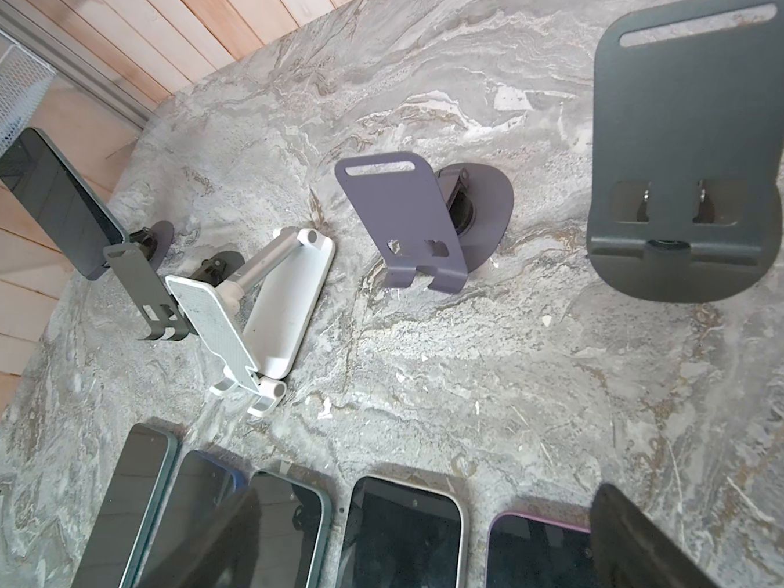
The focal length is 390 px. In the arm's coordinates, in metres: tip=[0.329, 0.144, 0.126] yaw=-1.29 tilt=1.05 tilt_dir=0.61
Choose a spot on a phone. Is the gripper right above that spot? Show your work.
Phone: pixel (401, 565)
Spot straight below the gripper: (538, 504)
Offset right in the picture: about -0.069 m
Offset up in the picture: about -0.024 m
Picture right, in the arm's axes = (cos(yaw), sin(yaw)) = (cos(-1.29), sin(-1.29)) = (0.277, -0.961)
Picture up, in the arm's axes = (-sin(yaw), cos(yaw)) = (0.961, 0.277)
Move = offset right * picture right + offset up * picture up = -0.069 * (0.277, -0.961) + (-0.024) * (0.961, 0.277) = (-0.042, 0.060) m
Target = tip + move = (0.329, 0.144) + (-0.042, 0.060) = (0.287, 0.204) m
Length of the move = sqrt((-0.042)^2 + 0.060^2) = 0.073 m
Lined up (within 0.02 m)? 0.073 >= 0.02, so no
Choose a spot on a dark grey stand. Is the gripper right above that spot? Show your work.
Dark grey stand: pixel (692, 96)
Spot straight below the gripper: (538, 504)
Offset right in the picture: about 0.090 m
Offset up in the picture: about 0.114 m
Picture right, in the arm's axes = (cos(yaw), sin(yaw)) = (cos(-1.29), sin(-1.29)) = (0.277, -0.961)
Picture up, in the arm's axes = (-sin(yaw), cos(yaw)) = (0.961, 0.277)
Move = offset right * picture right + offset up * picture up = 0.090 * (0.277, -0.961) + 0.114 * (0.961, 0.277) = (0.134, -0.055) m
Target = tip + move = (0.329, 0.144) + (0.134, -0.055) = (0.463, 0.089) m
Length of the move = sqrt(0.134^2 + (-0.055)^2) = 0.145 m
Lined up (within 0.02 m)? 0.145 >= 0.02, so no
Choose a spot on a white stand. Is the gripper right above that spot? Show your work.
White stand: pixel (289, 268)
Spot straight below the gripper: (538, 504)
Offset right in the picture: about -0.179 m
Offset up in the picture: about 0.164 m
Picture right, in the arm's axes = (cos(yaw), sin(yaw)) = (cos(-1.29), sin(-1.29)) = (0.277, -0.961)
Picture up, in the arm's axes = (-sin(yaw), cos(yaw)) = (0.961, 0.277)
Move = offset right * picture right + offset up * picture up = -0.179 * (0.277, -0.961) + 0.164 * (0.961, 0.277) = (0.108, 0.217) m
Target = tip + move = (0.329, 0.144) + (0.108, 0.217) = (0.437, 0.361) m
Length of the move = sqrt(0.108^2 + 0.217^2) = 0.242 m
Lined up (within 0.02 m)? 0.242 >= 0.02, so no
